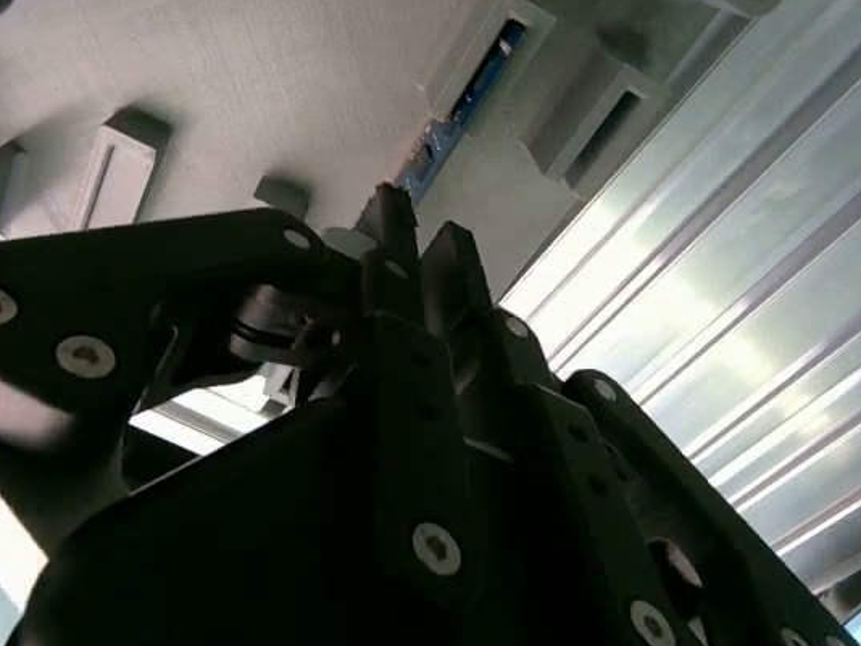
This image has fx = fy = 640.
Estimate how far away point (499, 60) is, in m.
0.157
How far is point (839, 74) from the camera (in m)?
0.183
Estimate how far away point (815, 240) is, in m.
0.211
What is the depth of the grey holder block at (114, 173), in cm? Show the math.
True size ≈ 1.8 cm
Opposite edges: (89, 164), (147, 187)
Size in pixels = √((147 - 89)² + (187 - 164)²) = 62 px
Distance = focal length · true size / size in pixels = 640 · 1.8 / 62 = 18.6 cm
